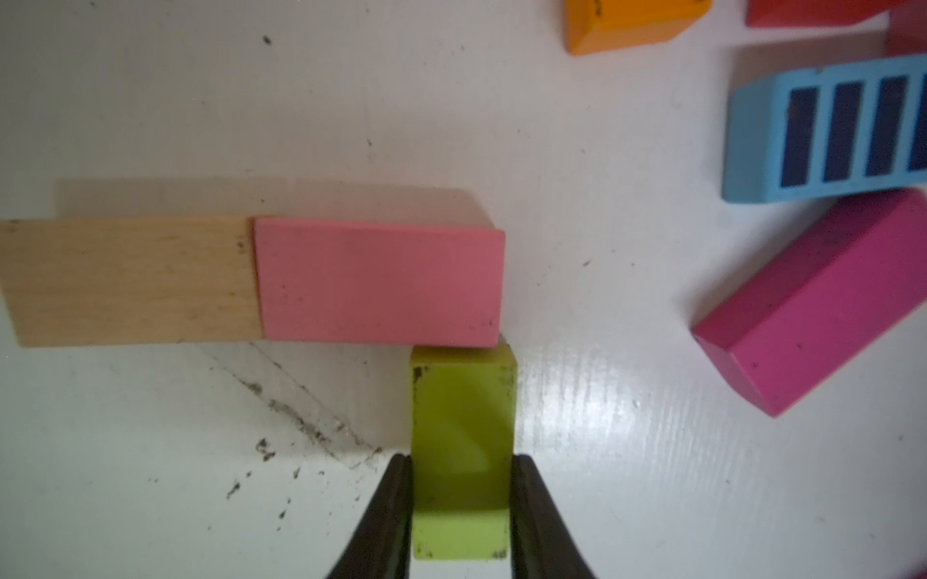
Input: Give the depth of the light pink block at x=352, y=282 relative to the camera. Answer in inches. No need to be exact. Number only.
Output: 3
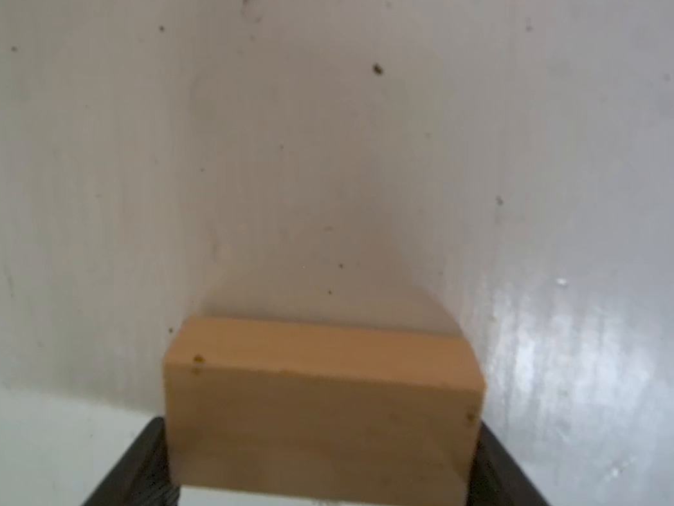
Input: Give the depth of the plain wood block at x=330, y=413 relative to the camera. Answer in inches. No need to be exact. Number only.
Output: 3
